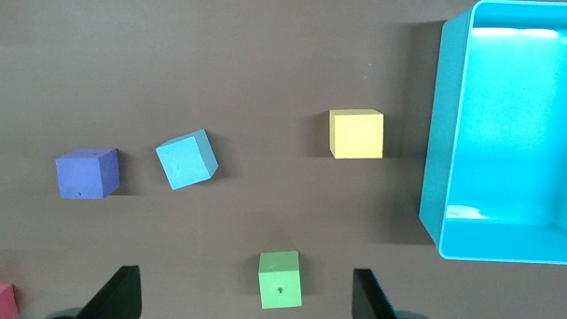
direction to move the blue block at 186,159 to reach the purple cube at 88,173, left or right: left
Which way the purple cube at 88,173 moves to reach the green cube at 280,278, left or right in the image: right.
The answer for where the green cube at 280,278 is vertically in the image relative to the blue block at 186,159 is down.
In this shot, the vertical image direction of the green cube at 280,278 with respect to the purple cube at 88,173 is down.
